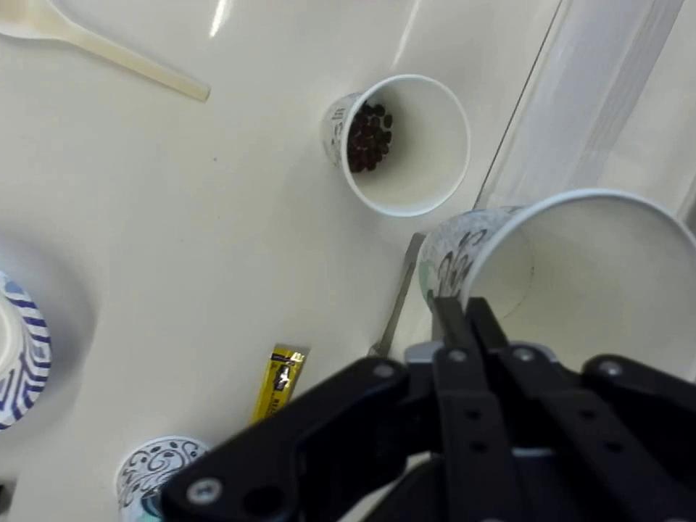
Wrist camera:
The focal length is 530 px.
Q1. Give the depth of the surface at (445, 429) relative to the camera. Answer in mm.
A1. 93 mm

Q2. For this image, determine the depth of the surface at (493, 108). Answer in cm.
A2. 46.9 cm

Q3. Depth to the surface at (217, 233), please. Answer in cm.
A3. 43.1 cm

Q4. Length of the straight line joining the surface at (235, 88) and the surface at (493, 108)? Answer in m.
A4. 0.223 m

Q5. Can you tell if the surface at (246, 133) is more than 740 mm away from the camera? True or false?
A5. false

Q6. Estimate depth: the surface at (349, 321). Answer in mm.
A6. 495 mm

